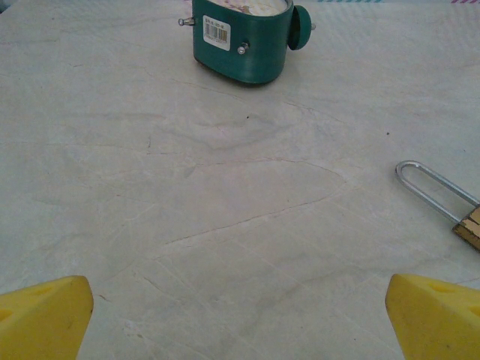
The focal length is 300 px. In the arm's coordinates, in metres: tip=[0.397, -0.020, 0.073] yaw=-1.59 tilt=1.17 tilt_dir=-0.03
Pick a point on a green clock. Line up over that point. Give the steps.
Green clock: pixel (242, 37)
Where the gripper would land: (235, 337)
Gap right in the picture ≈ 0.006 m
Gap up in the picture ≈ 0.193 m
Picture right, in the arm's axes = (cos(yaw), sin(yaw)) = (cos(-1.59), sin(-1.59)) = (-0.019, -1.000)
Picture up, in the arm's axes = (-sin(yaw), cos(yaw)) = (1.000, -0.019)
Move = gap right × picture right + gap up × picture up = 0.006 × (-0.019, -1.000) + 0.193 × (1.000, -0.019) = (0.193, -0.010) m
Goal = tip + move = (0.397, -0.020) + (0.193, -0.010) = (0.590, -0.030) m
Length of the move = √(0.193² + (-0.010)²) = 0.193 m
Lined up before the move (within 0.02 m)? 0.193 ≥ 0.02, so no
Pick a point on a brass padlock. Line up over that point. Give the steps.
Brass padlock: pixel (467, 228)
Where the gripper would land: (235, 337)
Gap right in the picture ≈ 0.126 m
Gap up in the picture ≈ 0.049 m
Picture right, in the arm's axes = (cos(yaw), sin(yaw)) = (cos(-1.59), sin(-1.59)) = (-0.019, -1.000)
Picture up, in the arm's axes = (-sin(yaw), cos(yaw)) = (1.000, -0.019)
Move = gap right × picture right + gap up × picture up = 0.126 × (-0.019, -1.000) + 0.049 × (1.000, -0.019) = (0.047, -0.127) m
Goal = tip + move = (0.397, -0.020) + (0.047, -0.127) = (0.444, -0.147) m
Length of the move = √(0.047² + (-0.127)²) = 0.135 m
Lined up before the move (within 0.02 m)? 0.135 ≥ 0.02, so no
